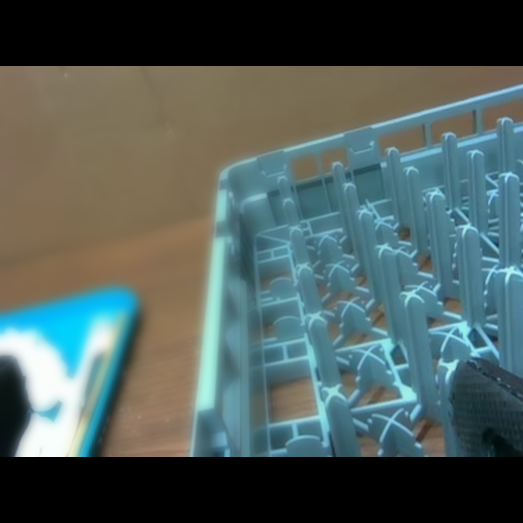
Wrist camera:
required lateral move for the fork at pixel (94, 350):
left
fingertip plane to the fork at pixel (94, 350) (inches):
10
